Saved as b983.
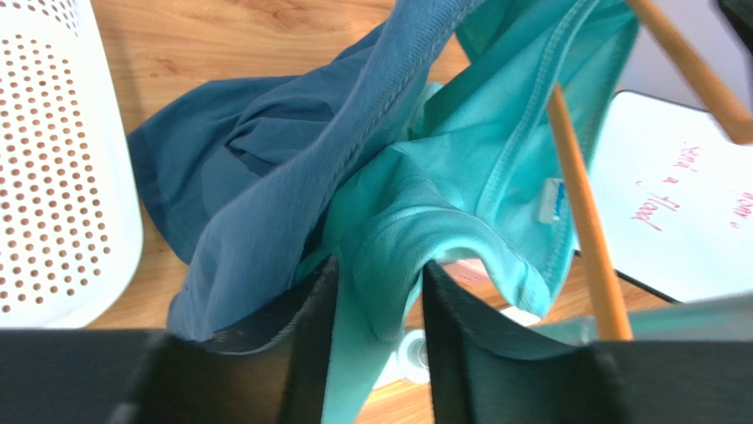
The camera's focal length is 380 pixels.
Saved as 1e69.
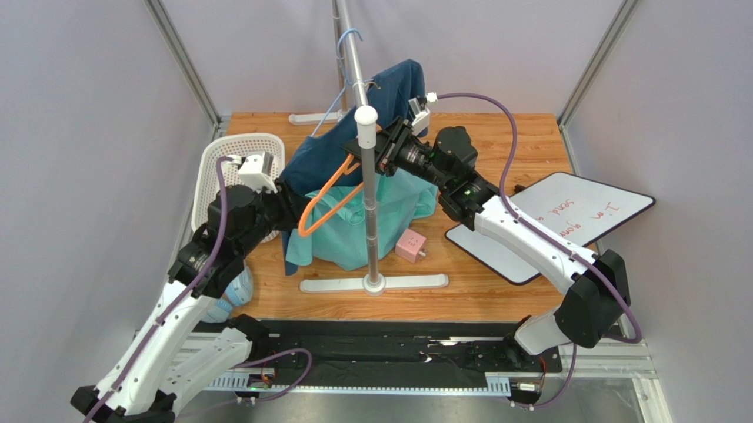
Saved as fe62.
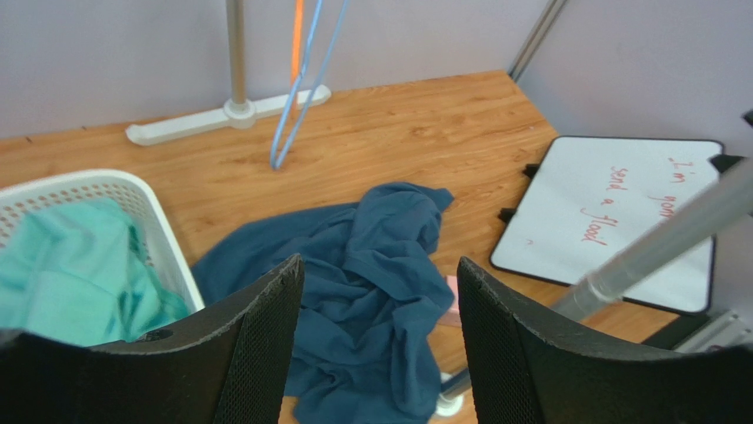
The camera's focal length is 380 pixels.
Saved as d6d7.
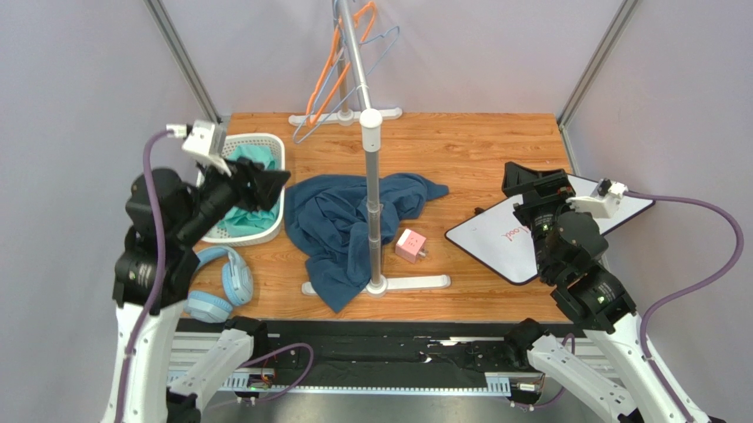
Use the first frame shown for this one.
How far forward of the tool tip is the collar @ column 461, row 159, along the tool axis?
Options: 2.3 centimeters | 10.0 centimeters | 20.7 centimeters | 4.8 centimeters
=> 4.8 centimeters
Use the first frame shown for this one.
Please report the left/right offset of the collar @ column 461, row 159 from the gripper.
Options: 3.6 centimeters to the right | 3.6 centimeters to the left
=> 3.6 centimeters to the right
